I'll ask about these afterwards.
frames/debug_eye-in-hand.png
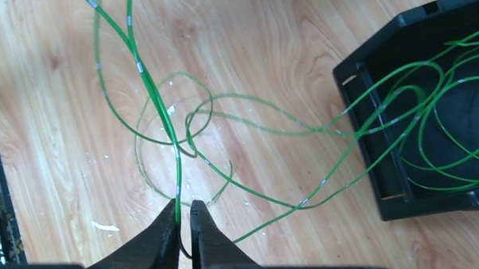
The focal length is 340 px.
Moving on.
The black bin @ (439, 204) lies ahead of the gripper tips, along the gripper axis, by 2.9 cm.
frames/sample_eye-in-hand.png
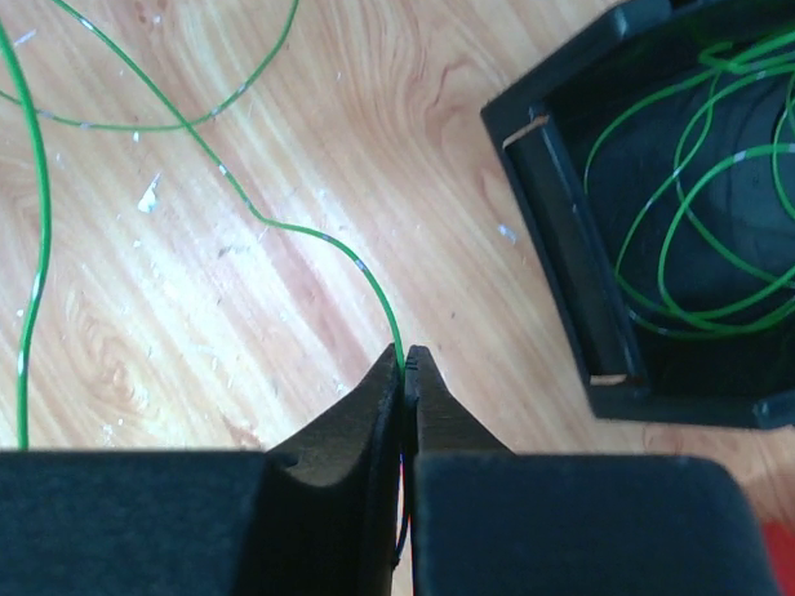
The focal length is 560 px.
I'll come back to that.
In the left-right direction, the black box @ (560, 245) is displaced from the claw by 5.0 cm right.
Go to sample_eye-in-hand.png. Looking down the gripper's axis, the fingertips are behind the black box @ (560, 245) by 5.3 cm.
